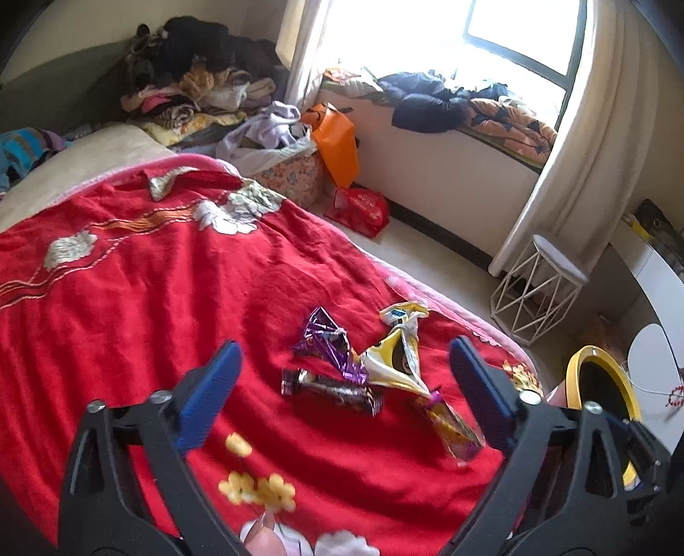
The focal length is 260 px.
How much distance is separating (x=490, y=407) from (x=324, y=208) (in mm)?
1434

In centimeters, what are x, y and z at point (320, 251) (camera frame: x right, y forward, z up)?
(-2.5, 30.5, 2.5)

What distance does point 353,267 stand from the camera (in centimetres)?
30.0

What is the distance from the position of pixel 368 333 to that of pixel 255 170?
1142mm

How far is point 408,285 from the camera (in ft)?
1.06

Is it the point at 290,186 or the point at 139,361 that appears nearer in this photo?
the point at 139,361

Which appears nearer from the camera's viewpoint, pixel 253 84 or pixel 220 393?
pixel 220 393

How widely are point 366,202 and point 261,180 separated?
563 mm

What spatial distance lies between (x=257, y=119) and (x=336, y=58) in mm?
941

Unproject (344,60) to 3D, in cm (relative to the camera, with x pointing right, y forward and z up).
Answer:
(1.8, 153.3, 162.5)

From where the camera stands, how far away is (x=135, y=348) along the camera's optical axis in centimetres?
16.1

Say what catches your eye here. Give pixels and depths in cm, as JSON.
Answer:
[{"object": "bed", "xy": [128, 278], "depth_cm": 21.9}]

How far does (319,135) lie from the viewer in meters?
1.17

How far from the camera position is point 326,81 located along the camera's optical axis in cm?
138.0

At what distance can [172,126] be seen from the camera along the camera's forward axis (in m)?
0.99

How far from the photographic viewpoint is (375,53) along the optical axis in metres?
1.46

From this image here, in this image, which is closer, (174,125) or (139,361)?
(139,361)

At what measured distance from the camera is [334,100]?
140.3 centimetres
